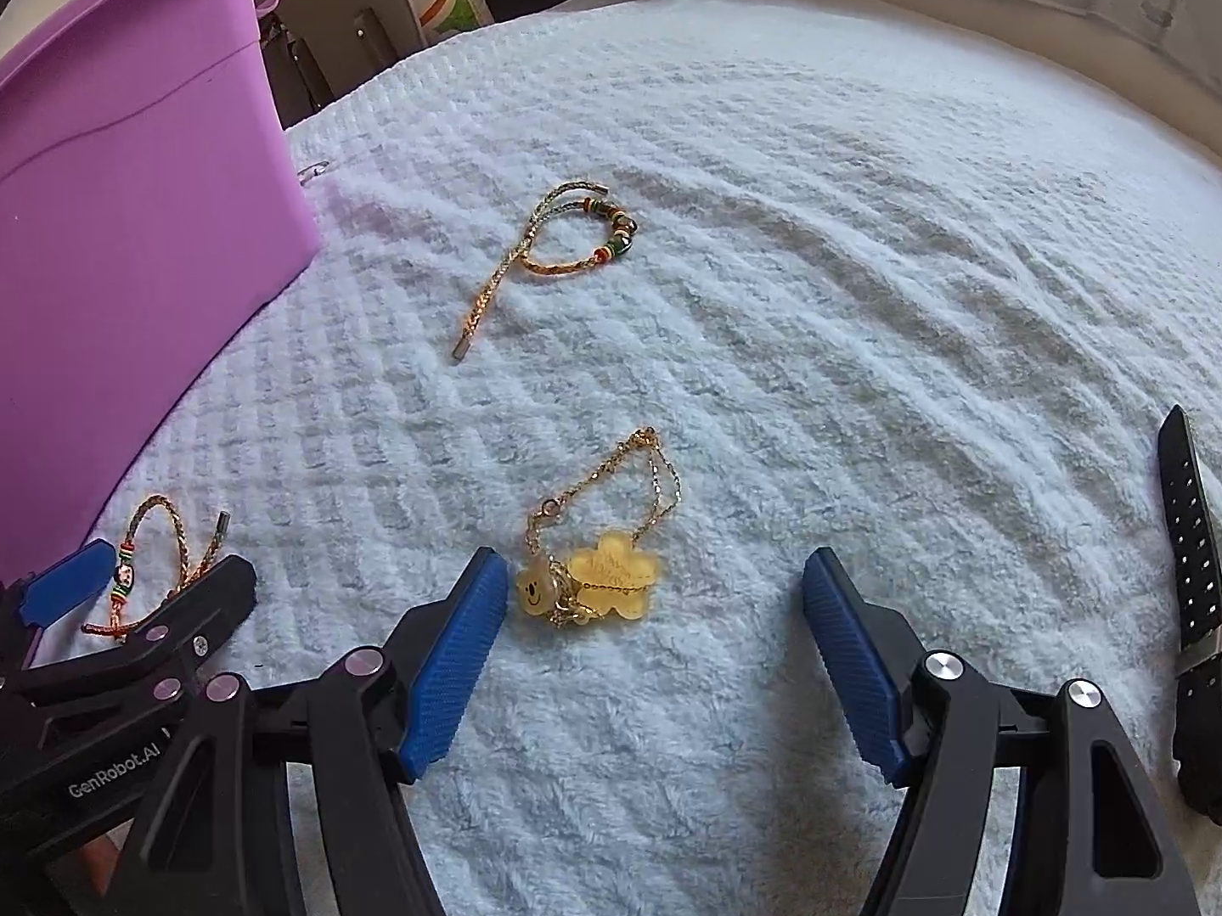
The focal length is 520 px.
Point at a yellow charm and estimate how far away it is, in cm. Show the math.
Location: (611, 576)
Edge pixels: (581, 549), (648, 605)
Size in the image = sqrt((648 - 581)**2 + (605 - 549)**2) = 87 px
True size ~ 1.9 cm
Distance = focal length * true size / size in the image = 520 * 1.9 / 87 = 11.4 cm
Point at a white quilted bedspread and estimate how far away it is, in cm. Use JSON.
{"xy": [914, 304], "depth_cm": 16.0}
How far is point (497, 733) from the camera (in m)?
0.10
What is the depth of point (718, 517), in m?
0.12
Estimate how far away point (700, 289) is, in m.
0.17
